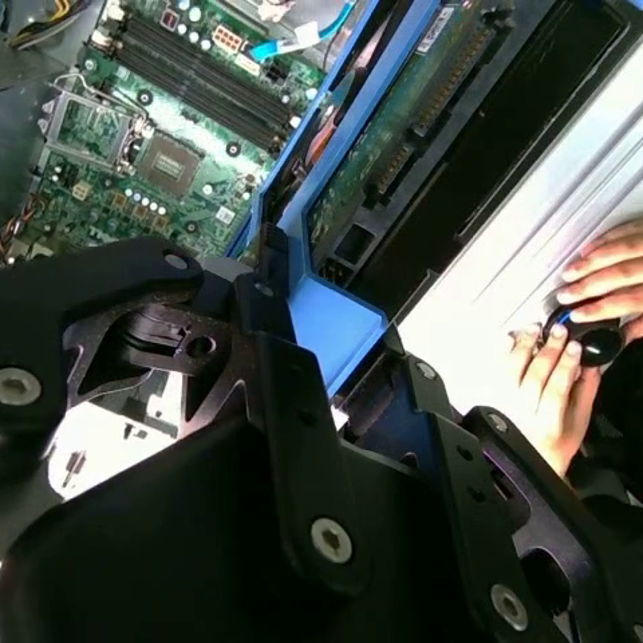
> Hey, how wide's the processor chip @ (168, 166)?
1.6 inches
